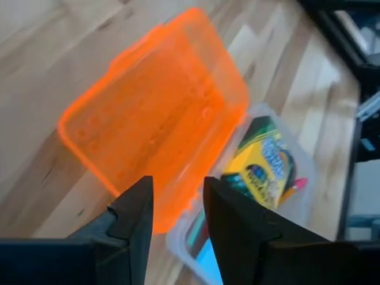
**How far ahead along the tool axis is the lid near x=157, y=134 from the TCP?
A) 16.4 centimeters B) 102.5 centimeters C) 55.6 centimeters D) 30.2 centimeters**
A)

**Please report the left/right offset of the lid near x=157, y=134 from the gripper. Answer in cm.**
1.2 centimeters left

